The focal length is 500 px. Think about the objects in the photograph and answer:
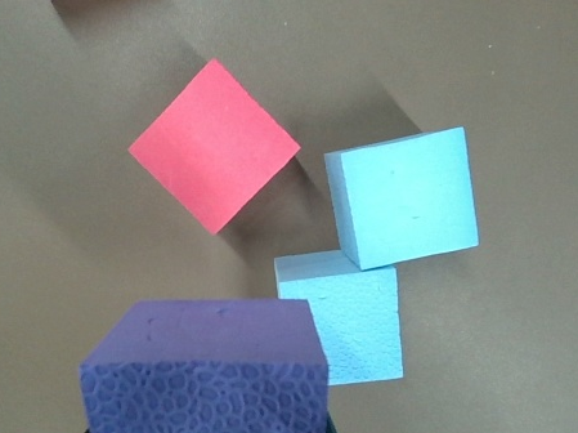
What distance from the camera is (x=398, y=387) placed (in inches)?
12.89

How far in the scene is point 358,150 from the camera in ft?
0.82

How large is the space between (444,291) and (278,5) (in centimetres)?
20.1

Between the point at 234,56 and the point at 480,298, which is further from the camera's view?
the point at 480,298

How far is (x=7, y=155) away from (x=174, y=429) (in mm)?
244

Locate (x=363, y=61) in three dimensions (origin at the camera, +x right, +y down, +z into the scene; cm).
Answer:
(4.3, -9.0, 30.4)

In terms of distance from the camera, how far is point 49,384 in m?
0.31

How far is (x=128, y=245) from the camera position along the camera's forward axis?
0.30m

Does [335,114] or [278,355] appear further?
[335,114]

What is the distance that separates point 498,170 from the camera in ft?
1.04

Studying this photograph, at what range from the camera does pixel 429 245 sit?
256mm

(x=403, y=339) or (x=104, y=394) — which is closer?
(x=104, y=394)

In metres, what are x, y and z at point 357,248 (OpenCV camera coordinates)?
(0.034, 0.016, 0.255)

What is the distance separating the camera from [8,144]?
294 millimetres

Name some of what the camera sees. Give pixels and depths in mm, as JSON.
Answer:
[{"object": "purple block", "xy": [205, 414], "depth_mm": 120}]

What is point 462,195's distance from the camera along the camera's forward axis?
255mm

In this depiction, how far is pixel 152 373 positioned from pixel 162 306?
4.1 cm

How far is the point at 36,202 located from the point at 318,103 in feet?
0.60
